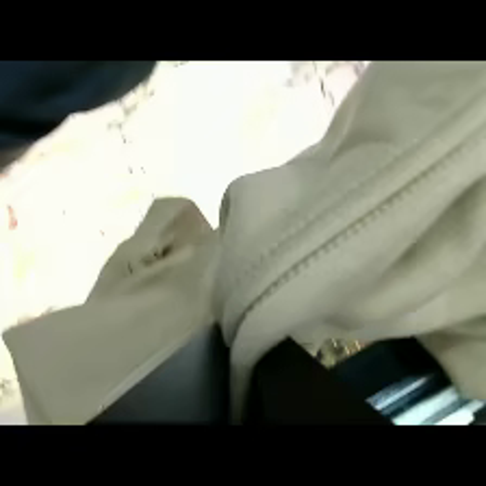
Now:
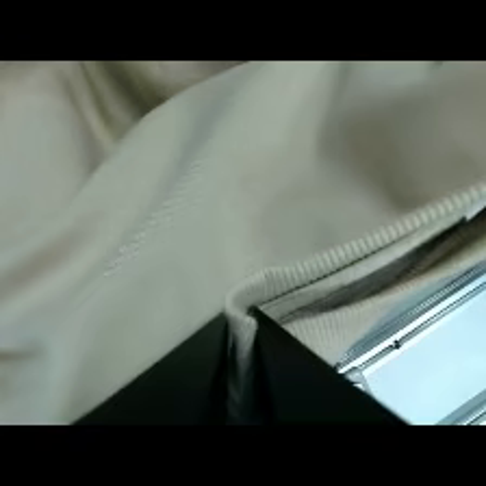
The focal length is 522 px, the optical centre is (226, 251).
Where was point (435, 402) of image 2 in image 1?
out of view
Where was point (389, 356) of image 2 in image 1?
out of view
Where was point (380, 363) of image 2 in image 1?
out of view
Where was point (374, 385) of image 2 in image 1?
out of view
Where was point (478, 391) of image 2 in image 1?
out of view
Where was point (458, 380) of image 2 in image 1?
out of view
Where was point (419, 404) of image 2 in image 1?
out of view
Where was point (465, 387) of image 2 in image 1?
out of view
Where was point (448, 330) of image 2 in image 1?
out of view
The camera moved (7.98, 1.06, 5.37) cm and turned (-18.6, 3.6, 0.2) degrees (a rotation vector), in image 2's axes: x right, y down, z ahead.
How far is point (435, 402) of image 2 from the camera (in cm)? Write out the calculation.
Same point in image 1: out of view, so can't triangulate
Estimated depth ≈ 46.8 cm
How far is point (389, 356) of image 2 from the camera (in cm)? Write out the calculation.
Same point in image 1: out of view, so can't triangulate
Estimated depth ≈ 44.5 cm
